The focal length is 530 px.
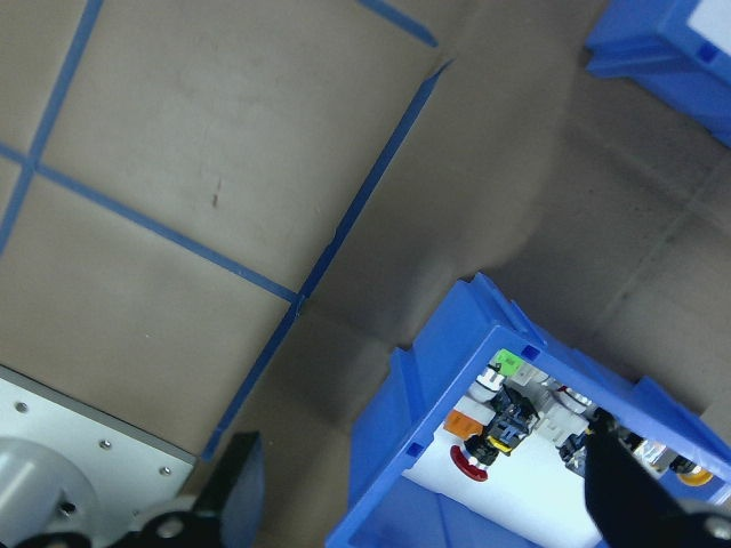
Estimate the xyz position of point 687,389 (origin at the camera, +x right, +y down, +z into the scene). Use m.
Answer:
(0.295, 0.107, 0.491)

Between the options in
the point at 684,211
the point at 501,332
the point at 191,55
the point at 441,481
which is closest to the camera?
the point at 501,332

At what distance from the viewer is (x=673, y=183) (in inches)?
17.01

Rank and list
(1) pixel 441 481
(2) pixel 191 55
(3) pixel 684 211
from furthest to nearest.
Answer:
(1) pixel 441 481, (3) pixel 684 211, (2) pixel 191 55

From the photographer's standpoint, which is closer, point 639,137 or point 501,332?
point 501,332

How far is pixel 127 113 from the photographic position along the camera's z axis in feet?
1.345

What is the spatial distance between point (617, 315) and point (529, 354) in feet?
0.608

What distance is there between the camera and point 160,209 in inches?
17.03

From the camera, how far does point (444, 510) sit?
47.3cm

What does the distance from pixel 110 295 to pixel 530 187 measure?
36.6 centimetres

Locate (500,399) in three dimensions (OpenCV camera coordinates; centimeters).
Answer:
(10.7, 10.2, 43.5)

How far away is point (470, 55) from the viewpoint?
0.401 metres

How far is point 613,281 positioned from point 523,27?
222mm

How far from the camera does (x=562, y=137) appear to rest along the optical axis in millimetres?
420

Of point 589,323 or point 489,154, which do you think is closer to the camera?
point 489,154

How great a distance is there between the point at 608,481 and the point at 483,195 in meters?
0.328

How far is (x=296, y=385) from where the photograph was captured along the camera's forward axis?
0.483 m

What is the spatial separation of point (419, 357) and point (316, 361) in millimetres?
99

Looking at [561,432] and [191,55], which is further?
[561,432]

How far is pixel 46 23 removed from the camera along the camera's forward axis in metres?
0.390

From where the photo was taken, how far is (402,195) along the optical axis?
43.2cm

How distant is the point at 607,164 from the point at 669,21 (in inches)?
6.52

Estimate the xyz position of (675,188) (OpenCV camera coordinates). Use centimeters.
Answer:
(25.1, -7.0, 43.4)
